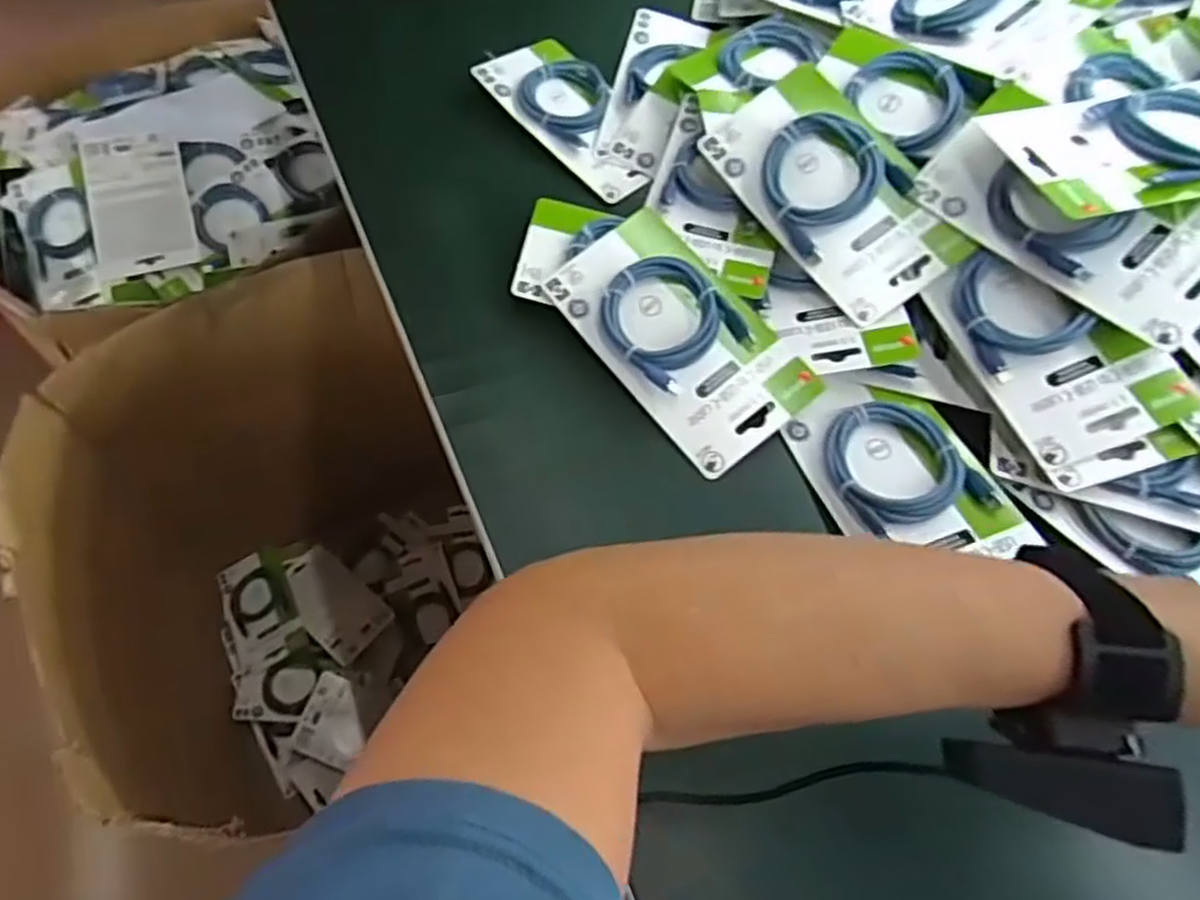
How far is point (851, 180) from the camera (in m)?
0.539
